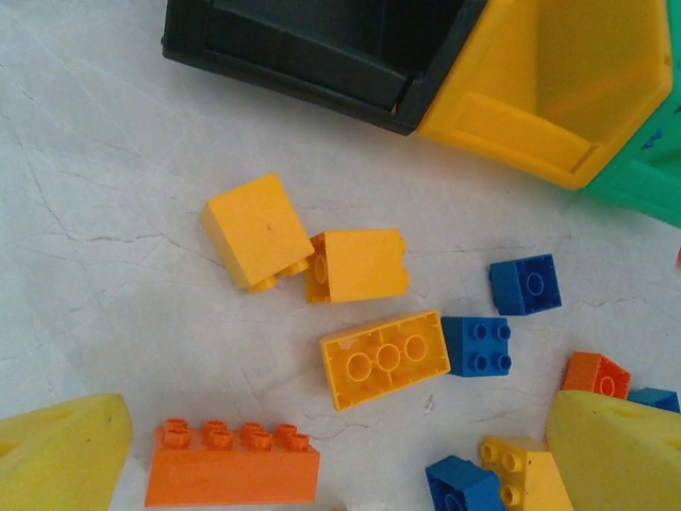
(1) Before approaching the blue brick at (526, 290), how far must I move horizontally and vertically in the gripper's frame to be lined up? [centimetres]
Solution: You'd move 11.0 centimetres right and 4.9 centimetres down.
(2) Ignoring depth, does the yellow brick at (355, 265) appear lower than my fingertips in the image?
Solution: No.
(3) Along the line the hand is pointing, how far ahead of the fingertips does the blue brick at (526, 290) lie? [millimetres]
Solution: 138 millimetres or so.
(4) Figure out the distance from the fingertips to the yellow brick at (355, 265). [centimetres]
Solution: Estimated at 9.9 centimetres.
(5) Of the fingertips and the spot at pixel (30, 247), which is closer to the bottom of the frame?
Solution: The fingertips are closer to the bottom edge than the spot at pixel (30, 247).
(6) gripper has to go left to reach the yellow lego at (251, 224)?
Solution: Yes
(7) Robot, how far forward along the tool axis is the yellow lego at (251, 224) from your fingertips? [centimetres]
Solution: The yellow lego at (251, 224): 9.0 centimetres.
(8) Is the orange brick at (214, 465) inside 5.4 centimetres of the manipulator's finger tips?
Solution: No
